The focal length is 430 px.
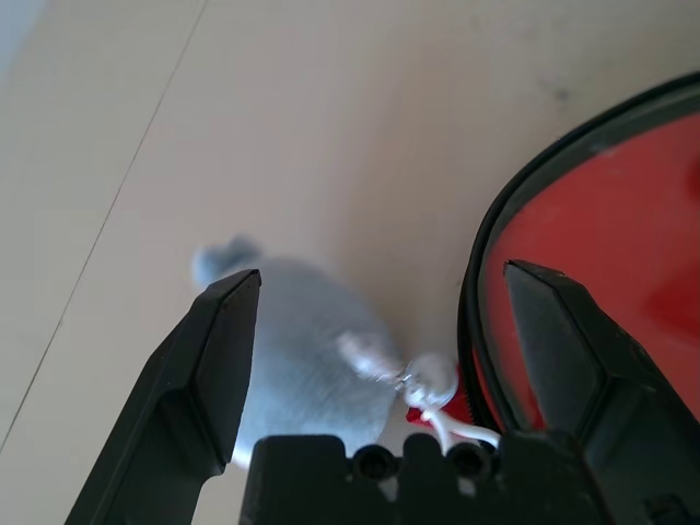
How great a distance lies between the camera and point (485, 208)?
0.687 ft

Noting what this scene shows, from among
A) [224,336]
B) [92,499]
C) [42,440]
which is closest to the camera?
[92,499]

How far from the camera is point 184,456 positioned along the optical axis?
0.261 ft

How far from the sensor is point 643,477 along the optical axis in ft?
0.21

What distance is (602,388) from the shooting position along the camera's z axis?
0.233 feet

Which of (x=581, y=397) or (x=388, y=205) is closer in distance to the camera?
(x=581, y=397)

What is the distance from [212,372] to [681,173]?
194 millimetres

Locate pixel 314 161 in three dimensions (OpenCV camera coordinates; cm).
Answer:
(-2.2, -6.7, 27.6)

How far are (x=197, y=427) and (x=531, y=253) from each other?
15.5 cm

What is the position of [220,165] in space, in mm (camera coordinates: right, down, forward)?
(-96, -74, 320)

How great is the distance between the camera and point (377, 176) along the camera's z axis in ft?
0.81

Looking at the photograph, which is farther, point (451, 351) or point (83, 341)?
point (83, 341)

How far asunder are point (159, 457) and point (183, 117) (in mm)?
362

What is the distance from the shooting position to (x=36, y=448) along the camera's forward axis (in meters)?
0.28

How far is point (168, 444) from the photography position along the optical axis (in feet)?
0.25

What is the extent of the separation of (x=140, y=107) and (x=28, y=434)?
300mm

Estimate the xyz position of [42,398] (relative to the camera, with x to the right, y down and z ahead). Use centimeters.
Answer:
(-21.2, 9.2, 29.5)

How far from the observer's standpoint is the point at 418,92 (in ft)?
0.86

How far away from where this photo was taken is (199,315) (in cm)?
9.3

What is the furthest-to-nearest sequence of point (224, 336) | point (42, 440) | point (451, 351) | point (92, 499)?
point (42, 440) → point (451, 351) → point (224, 336) → point (92, 499)

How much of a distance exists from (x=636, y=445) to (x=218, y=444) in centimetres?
7.4

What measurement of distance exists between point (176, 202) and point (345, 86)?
151 millimetres
